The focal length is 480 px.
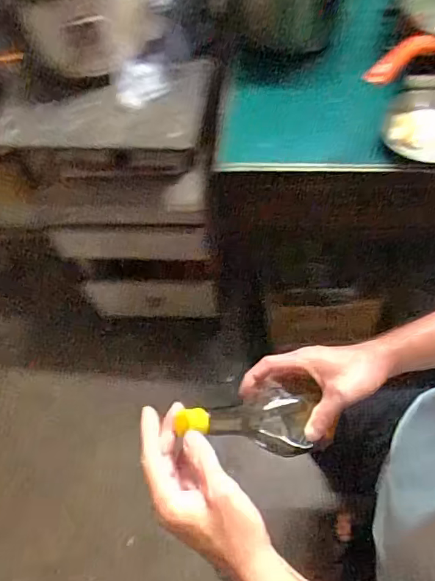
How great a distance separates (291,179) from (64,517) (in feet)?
4.05

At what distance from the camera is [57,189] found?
134.1 centimetres

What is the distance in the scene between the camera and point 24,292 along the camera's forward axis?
5.385 ft

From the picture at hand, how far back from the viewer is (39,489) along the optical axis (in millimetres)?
1480

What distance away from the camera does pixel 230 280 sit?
147.2cm

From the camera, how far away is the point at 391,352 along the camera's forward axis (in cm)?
49.4

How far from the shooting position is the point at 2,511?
142.8 centimetres

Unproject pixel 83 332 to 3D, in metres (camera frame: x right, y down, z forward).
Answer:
(-0.458, 0.144, 1.655)

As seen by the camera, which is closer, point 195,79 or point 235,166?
point 235,166

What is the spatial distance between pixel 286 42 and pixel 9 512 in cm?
150.0

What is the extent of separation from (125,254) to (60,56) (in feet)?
1.64

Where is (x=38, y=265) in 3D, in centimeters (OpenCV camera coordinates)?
(-56.7, -7.6, 155.7)

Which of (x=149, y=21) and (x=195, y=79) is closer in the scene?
(x=149, y=21)

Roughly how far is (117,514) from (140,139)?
1161 millimetres

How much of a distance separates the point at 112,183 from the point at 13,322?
720mm

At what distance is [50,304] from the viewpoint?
161.2 centimetres

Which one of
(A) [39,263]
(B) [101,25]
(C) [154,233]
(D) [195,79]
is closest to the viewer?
(B) [101,25]

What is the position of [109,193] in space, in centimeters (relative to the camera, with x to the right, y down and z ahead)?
(-28.0, -24.8, 128.9)

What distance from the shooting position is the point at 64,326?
164.0 centimetres

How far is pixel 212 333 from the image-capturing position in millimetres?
1658

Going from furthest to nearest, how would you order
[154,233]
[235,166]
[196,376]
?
[196,376] → [154,233] → [235,166]

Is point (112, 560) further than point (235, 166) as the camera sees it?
Yes

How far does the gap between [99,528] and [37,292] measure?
780mm
